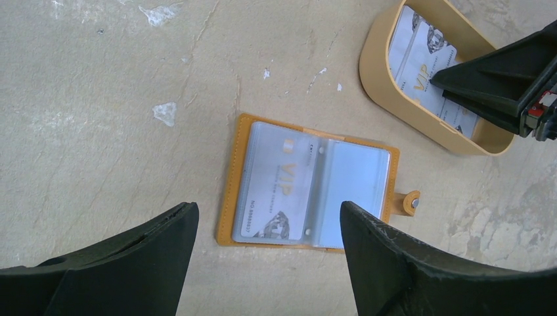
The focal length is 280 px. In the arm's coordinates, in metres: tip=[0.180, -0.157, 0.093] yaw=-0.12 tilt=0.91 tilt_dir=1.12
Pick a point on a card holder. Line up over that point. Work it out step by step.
Card holder: at (302, 169)
Spot straight below the gripper: (234, 193)
Offset right in the image ≈ 0.056 m
Offset up in the image ≈ 0.019 m
Image right, in the arm's axes = (cos(yaw), sin(yaw)) = (cos(-0.12), sin(-0.12)) = (0.993, -0.120)
Image up, in the arm's axes = (-sin(yaw), cos(yaw)) = (0.120, 0.993)
Move = offset right × image right + offset up × image up = 0.056 × (0.993, -0.120) + 0.019 × (0.120, 0.993) = (0.058, 0.012) m
Target = tip + move = (0.180, -0.157) + (0.058, 0.012) = (0.238, -0.145) m
Length of the move = √(0.058² + 0.012²) = 0.059 m
Lined up before moving (within 0.02 m)? 0.059 ≥ 0.02, so no
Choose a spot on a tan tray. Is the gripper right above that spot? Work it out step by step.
Tan tray: at (490, 141)
Spot straight below the gripper: (234, 193)
Offset right in the image ≈ 0.279 m
Offset up in the image ≈ 0.048 m
Image right, in the arm's axes = (cos(yaw), sin(yaw)) = (cos(-0.12), sin(-0.12)) = (0.993, -0.120)
Image up, in the arm's axes = (-sin(yaw), cos(yaw)) = (0.120, 0.993)
Move = offset right × image right + offset up × image up = 0.279 × (0.993, -0.120) + 0.048 × (0.120, 0.993) = (0.283, 0.014) m
Target = tip + move = (0.180, -0.157) + (0.283, 0.014) = (0.463, -0.143) m
Length of the move = √(0.283² + 0.014²) = 0.283 m
Lined up (within 0.02 m)? 0.283 ≥ 0.02, so no
